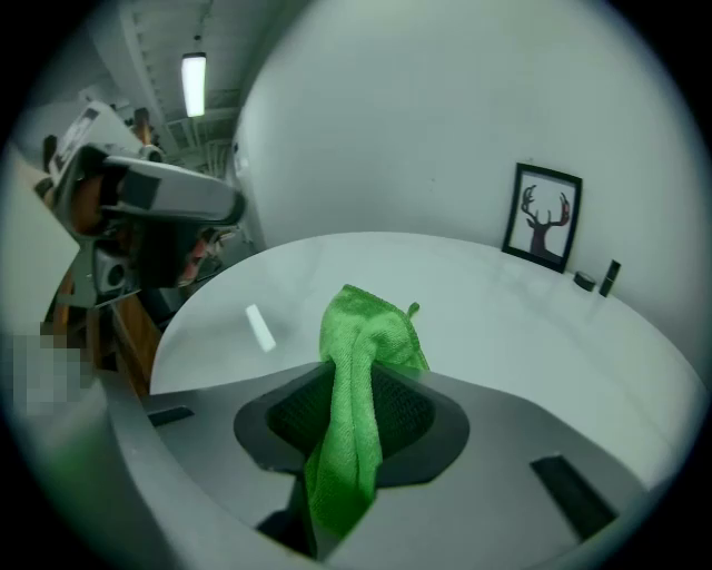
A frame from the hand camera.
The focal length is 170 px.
Input: How much deeper does the surface at 337,130 sit in the image than the surface at 333,310? Round it. Tell me briefly.
Output: Something like 0.41 m.
Input: How much deeper does the surface at 437,206 sit in the image than the surface at 388,359? Round it. Tell me briefly.
Output: Something like 0.31 m.
Input: How much deeper does the surface at 366,136 sit in the image than the surface at 383,311? Round it. Tell me briefly.
Output: Something like 0.35 m.
Input: Tell me the distance between the surface at 366,136 and the cloth seen at 362,335. Round it. Tell me briefly.
Output: Roughly 0.66 m in a straight line.
Input: What's the distance from my viewpoint to the cloth seen at 362,335? Round it. Tell me briefly.
Output: Roughly 0.12 m from the viewpoint.
